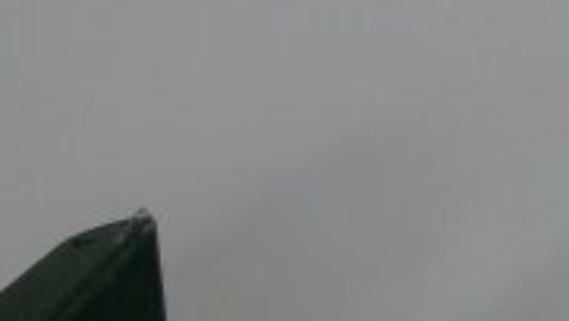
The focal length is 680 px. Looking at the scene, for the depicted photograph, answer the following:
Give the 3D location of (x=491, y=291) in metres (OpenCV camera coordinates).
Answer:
(0.048, 0.030, 0.153)

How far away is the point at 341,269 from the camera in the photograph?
0.165 metres

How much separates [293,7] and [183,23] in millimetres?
37

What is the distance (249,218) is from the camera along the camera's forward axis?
180 millimetres

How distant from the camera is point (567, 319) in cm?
14.4

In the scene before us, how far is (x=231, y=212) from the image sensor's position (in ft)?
0.600

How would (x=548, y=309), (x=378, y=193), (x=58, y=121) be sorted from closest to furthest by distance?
(x=548, y=309) → (x=378, y=193) → (x=58, y=121)

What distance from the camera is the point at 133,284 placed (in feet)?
0.286

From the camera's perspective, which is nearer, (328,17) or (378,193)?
(378,193)

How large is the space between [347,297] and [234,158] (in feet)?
0.183

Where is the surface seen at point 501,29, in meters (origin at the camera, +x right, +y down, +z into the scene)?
(0.068, -0.041, 0.210)

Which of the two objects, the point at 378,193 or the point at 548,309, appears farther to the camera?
the point at 378,193

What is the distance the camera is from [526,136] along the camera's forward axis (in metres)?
0.180

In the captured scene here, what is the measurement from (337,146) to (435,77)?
0.038 m

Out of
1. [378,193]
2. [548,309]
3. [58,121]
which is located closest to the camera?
[548,309]

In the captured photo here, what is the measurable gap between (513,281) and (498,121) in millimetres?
52

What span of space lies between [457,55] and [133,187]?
102 millimetres

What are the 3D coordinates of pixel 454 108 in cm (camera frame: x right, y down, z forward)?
(4.9, -1.5, 19.2)

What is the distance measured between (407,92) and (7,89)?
0.127m

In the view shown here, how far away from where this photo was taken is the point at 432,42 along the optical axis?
21.2 cm

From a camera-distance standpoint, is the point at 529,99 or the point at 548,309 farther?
the point at 529,99

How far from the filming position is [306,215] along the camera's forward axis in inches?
7.00

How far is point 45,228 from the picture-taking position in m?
0.191
